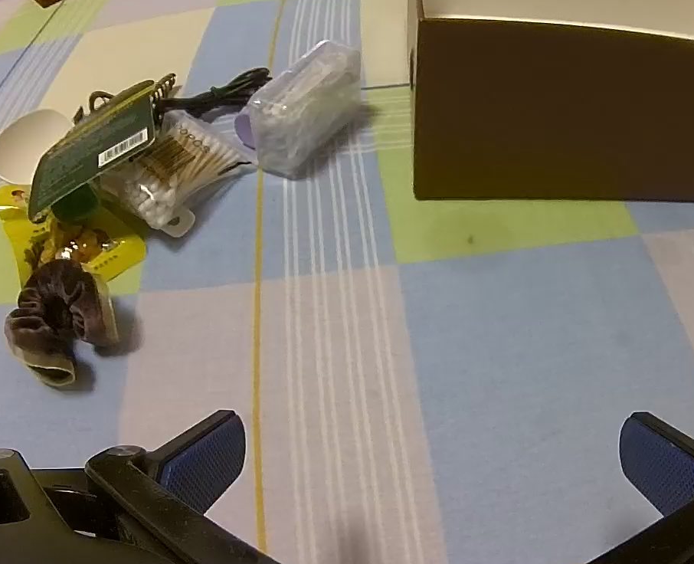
Of the two, point (688,149) and point (117,36), which one is farther back? Use a full sentence.
Answer:
Of point (688,149) and point (117,36), the one with the larger depth is point (117,36).
Estimate how far from the lens point (323,36) is. (Unit: mm) Roughly is fine. Use a full sentence.
Answer:
The depth of point (323,36) is 468 millimetres.
I need to know if point (47,336) is closer than 500 millimetres to the camera. (yes/no)
Answer:
yes
What's the camera's distance to point (30,502) (mm)? Roughly is fine. Use a full sentence.
Answer:
The depth of point (30,502) is 71 millimetres.
Give me the depth of point (409,211). (Unit: mm) Roughly is fine. Use a full sentence.
Answer:
The camera sees point (409,211) at a depth of 335 millimetres.
Guess how far point (543,391) is from the lens. (Unit: mm) Roughly is fine. Use a full sentence.
Answer:
Point (543,391) appears at a camera distance of 256 millimetres.
